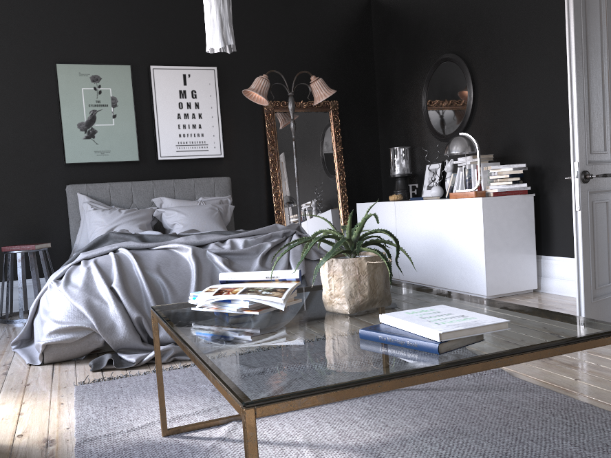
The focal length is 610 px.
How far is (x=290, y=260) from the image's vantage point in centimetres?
464

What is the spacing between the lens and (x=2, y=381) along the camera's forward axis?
371 centimetres

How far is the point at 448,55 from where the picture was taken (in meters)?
6.42

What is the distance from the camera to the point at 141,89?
6935mm

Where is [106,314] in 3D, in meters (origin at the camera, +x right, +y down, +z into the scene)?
(-1.31, 0.57, 4.04)

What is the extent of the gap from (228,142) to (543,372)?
16.5ft

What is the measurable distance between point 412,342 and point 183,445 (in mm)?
1336

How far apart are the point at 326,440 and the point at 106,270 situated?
245cm

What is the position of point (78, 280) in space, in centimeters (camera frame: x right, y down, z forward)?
(-156, 36, 422)

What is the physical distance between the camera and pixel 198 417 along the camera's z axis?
9.14 ft

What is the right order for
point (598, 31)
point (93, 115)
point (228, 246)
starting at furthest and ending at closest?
1. point (93, 115)
2. point (228, 246)
3. point (598, 31)

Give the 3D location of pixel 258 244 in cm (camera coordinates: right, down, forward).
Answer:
(-36, 12, 468)

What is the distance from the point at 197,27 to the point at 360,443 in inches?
234

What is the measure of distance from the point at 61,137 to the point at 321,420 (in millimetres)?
5157

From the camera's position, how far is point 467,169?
5.73 meters

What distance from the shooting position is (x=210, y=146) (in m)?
7.18

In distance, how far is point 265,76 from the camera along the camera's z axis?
22.1 ft

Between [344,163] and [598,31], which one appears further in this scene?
[344,163]

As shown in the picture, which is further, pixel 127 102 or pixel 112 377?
pixel 127 102

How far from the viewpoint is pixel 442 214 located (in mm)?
5672

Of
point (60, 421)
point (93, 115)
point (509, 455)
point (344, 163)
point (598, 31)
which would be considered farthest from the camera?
point (344, 163)

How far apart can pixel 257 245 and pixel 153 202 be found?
2575 millimetres

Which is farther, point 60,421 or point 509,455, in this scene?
point 60,421
